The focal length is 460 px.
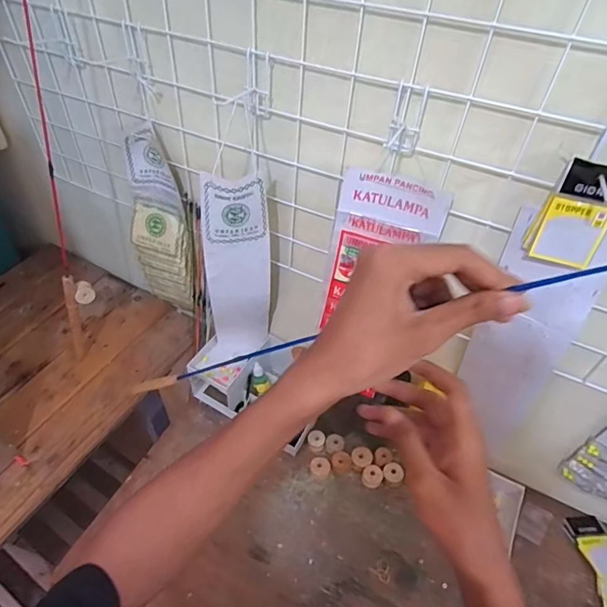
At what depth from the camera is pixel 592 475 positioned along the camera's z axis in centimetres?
65.9

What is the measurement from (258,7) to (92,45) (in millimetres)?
273

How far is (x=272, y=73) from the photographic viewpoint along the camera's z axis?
51.8 cm

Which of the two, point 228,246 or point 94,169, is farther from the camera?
point 94,169

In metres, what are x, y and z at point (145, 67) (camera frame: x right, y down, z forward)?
(-0.204, -0.302, 0.583)

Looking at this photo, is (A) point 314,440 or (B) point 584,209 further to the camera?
(A) point 314,440

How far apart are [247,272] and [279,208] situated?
0.334ft

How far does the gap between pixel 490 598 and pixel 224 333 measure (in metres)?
0.550

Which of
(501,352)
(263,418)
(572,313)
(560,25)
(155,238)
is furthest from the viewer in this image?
(155,238)

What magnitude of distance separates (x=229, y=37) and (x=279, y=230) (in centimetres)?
24.7

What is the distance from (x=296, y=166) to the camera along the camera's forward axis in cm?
58.5

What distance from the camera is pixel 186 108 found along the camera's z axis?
1.991ft

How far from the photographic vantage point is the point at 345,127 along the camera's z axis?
519mm

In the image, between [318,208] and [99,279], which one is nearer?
[318,208]

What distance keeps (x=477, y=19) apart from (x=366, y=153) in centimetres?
17.5

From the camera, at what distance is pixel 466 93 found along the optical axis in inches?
17.47

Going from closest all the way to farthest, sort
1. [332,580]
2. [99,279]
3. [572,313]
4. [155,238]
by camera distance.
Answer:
[572,313] → [332,580] → [155,238] → [99,279]

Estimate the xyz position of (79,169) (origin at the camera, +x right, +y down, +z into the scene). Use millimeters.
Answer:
(-406, -241, 804)

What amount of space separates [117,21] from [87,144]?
229 mm

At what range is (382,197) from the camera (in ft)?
1.746

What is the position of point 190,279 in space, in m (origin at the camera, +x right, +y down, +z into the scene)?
(-0.197, -0.041, 0.778)

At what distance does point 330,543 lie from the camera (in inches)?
27.61

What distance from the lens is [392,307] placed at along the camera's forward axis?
27.0cm
